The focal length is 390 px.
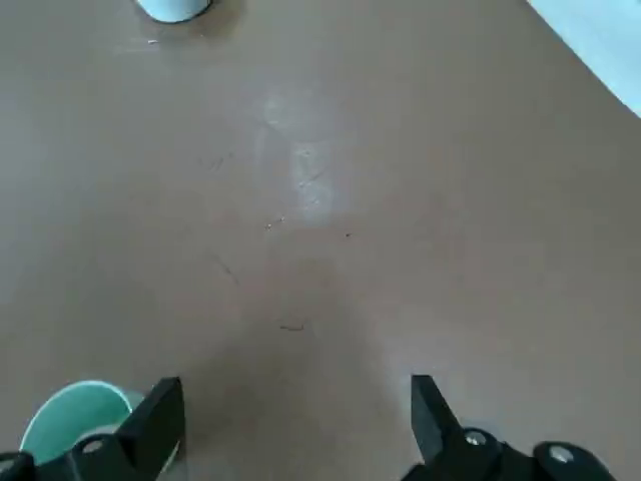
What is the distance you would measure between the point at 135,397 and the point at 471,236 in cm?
30.0

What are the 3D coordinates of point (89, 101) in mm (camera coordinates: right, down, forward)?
(-287, -174, 475)

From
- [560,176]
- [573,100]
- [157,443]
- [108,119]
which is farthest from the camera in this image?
[108,119]

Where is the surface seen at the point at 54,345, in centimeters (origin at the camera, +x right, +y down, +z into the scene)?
(-24.5, 9.4, 35.2)

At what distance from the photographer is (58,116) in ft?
1.547

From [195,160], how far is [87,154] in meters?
0.135

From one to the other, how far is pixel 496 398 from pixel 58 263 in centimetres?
41.9

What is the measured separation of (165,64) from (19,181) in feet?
0.719

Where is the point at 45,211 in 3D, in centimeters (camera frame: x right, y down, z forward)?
(-29.8, -3.3, 41.5)

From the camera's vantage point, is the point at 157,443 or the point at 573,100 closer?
the point at 157,443

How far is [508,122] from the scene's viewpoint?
390mm

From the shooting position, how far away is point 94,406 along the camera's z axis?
0.281 m

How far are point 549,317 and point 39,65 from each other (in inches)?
26.23

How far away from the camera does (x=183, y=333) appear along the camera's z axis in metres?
0.342

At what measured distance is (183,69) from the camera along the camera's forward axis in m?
0.478

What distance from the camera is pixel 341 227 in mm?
365

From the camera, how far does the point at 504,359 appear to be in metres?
0.302

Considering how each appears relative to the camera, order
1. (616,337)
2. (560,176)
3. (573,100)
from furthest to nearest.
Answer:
(573,100) > (560,176) > (616,337)

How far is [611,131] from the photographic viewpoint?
1.220 ft

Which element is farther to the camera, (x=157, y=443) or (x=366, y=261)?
(x=366, y=261)

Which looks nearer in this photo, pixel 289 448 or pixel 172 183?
pixel 289 448

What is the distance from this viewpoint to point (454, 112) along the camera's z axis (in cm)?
40.3

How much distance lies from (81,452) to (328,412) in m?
0.235
